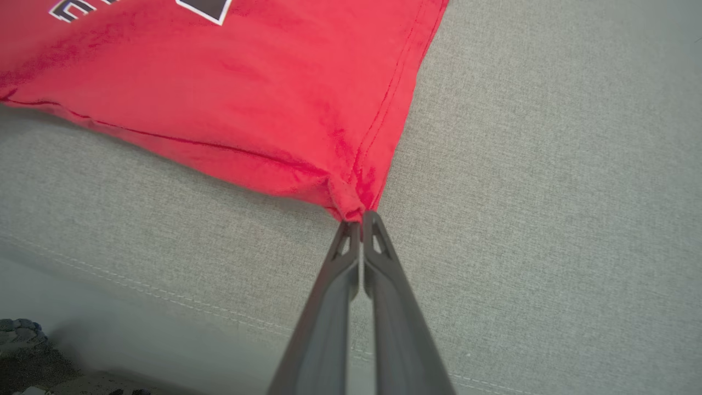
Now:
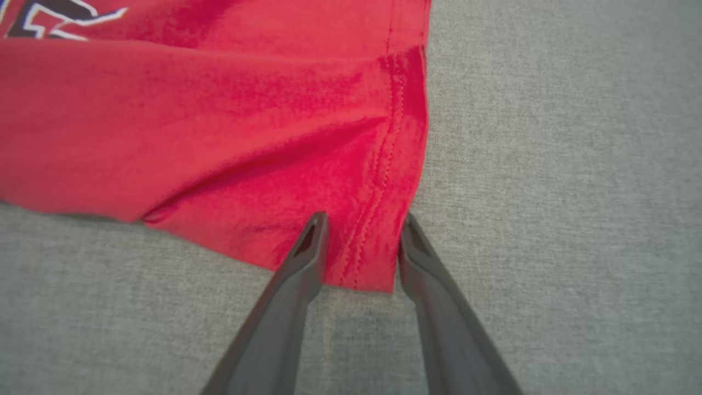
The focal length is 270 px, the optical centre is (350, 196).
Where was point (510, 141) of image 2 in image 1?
[467, 99]
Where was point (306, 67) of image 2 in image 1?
[363, 30]
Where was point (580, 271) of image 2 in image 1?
[483, 170]
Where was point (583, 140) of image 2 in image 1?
[510, 108]
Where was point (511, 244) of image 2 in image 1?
[451, 149]
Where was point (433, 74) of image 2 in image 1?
[435, 52]
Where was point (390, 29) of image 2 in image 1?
[416, 19]
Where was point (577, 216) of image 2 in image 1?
[491, 145]
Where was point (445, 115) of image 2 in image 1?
[435, 76]
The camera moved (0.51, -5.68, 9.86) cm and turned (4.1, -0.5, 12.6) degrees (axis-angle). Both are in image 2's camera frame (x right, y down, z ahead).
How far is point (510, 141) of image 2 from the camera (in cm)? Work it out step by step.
Match in image 1: (467, 99)
Lens distortion: small
Corrected for the turn = (467, 99) rotated by (-4.1, 0.5, -12.6) degrees = (445, 97)
Parallax in x = 445 − 510 = -65 px
Pixels from centre = 445 − 350 = 95 px
Depth = (focal length × move right − pixels from centre × move ahead) / parallax = (270 × 0.51 − 95 × 9.86) / (-65) = (137.7 − 936.7) / (-65) = -799 / (-65) = 12.3 cm
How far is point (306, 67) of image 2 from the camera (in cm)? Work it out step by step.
Match in image 1: (363, 30)
Lens distortion: small
Corrected for the turn = (363, 30) rotated by (-4.1, 0.5, -12.6) degrees = (332, 56)
Parallax in x = 332 − 306 = 26 px
Pixels from centre = 332 − 350 = -18 px
Depth = (focal length × move right − pixels from centre × move ahead) / parallax = (270 × 0.51 − (-18) × 9.86) / 26 = (137.7 − (-177.48)) / 26 = 315.18 / 26 = 12.1 cm
